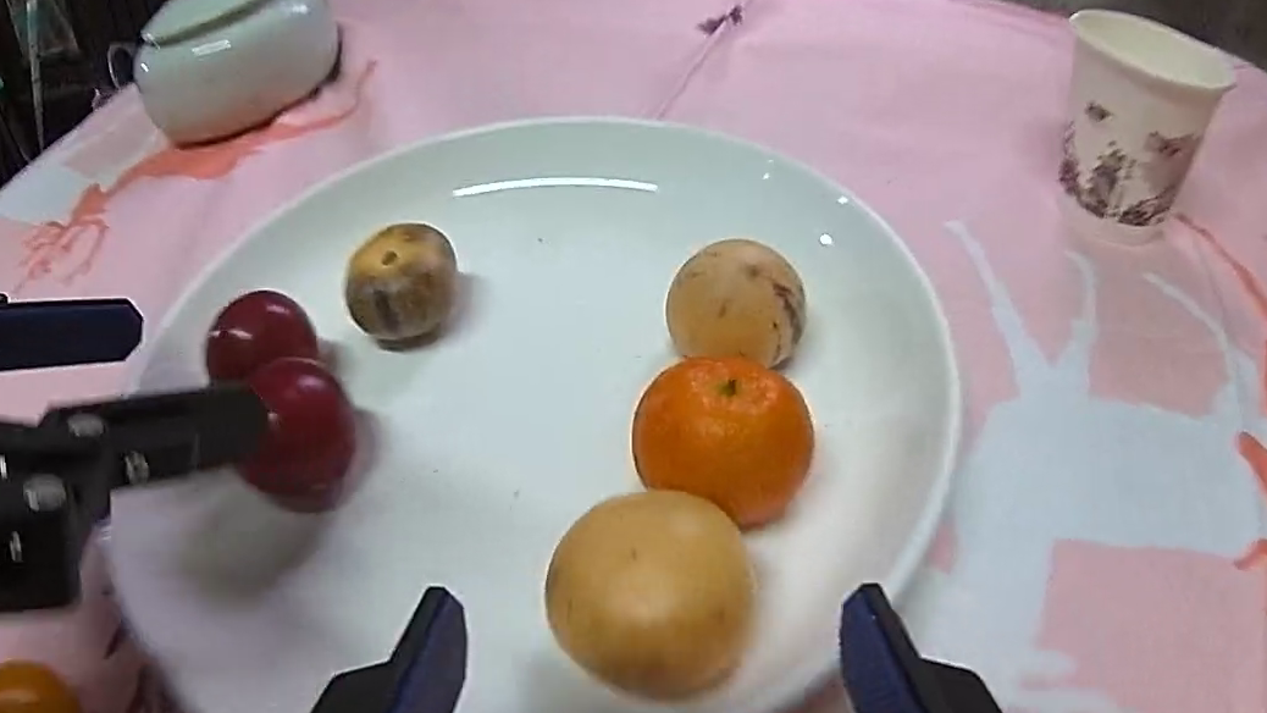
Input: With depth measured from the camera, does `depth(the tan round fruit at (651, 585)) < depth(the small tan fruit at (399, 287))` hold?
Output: yes
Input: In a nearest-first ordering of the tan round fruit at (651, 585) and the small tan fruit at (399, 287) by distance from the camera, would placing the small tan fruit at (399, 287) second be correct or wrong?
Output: correct
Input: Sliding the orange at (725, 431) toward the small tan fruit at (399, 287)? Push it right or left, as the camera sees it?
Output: left
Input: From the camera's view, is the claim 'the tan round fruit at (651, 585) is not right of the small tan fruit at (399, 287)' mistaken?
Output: yes
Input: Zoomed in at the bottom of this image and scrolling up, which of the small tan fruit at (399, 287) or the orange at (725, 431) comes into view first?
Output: the orange
